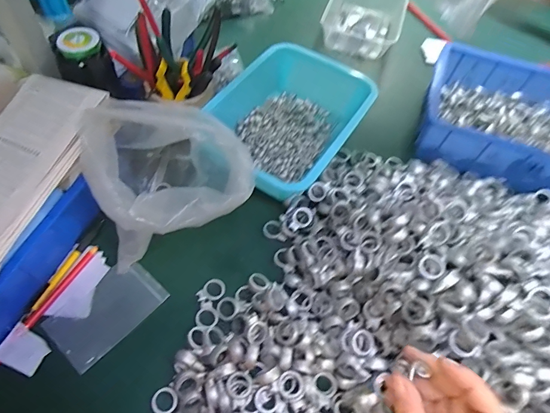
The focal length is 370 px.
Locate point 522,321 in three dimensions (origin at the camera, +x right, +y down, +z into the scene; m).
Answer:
(0.241, 0.112, 0.385)

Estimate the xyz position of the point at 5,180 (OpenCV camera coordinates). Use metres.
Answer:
(-0.299, -0.029, 0.394)

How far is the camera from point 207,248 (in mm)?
484

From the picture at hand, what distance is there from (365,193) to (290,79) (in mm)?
260

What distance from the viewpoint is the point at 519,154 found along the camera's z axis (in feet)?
1.83

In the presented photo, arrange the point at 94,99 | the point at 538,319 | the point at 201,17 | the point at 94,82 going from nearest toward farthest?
the point at 538,319, the point at 94,99, the point at 94,82, the point at 201,17

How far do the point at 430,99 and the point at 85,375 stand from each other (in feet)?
1.96

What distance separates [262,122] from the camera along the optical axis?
2.022 feet

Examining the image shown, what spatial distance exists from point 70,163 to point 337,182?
0.34m

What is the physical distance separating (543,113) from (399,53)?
0.27 meters

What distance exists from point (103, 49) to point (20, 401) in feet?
1.35

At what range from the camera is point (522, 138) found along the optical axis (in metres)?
0.61

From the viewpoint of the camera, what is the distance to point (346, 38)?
76.5cm

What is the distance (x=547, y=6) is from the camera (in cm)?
81.3

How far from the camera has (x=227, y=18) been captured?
0.78 m

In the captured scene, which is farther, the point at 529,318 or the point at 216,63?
the point at 216,63

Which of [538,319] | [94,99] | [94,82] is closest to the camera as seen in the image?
[538,319]

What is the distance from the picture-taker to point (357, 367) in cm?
40.3

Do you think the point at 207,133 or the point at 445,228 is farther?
the point at 445,228

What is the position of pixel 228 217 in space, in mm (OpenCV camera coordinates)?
(-64, 15, 509)

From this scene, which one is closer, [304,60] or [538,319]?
[538,319]

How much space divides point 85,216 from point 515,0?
93.9cm

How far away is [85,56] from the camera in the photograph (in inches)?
17.89
